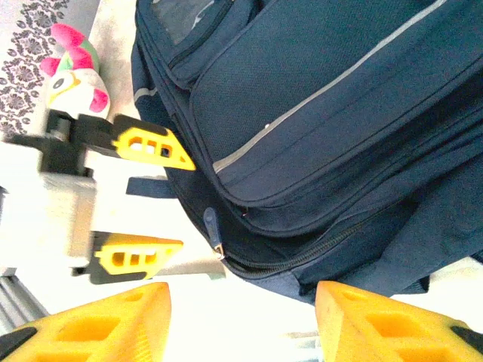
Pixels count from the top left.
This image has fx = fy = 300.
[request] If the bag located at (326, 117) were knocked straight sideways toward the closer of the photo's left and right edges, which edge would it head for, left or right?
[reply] right
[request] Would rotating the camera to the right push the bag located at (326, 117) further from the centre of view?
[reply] no
